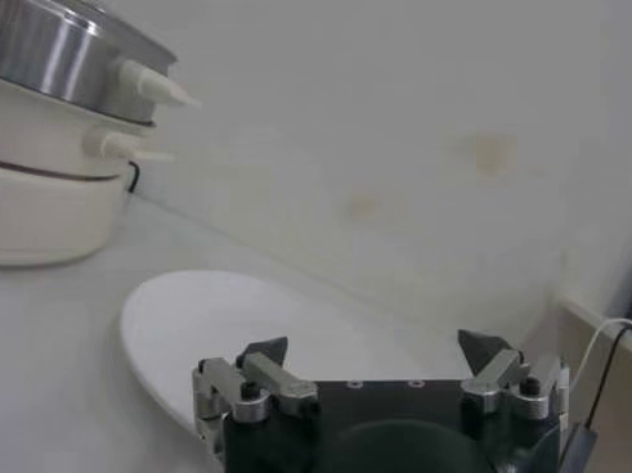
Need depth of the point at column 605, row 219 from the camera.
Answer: I'd estimate 70.0 centimeters.
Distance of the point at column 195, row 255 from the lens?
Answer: Around 58.9 centimeters.
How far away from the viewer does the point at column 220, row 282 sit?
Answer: The depth is 47.5 centimeters.
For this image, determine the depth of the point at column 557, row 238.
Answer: The camera is 70.9 centimeters from the point at column 557, row 238.
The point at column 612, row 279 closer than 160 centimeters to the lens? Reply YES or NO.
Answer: YES
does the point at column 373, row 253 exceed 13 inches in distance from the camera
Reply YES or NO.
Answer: YES
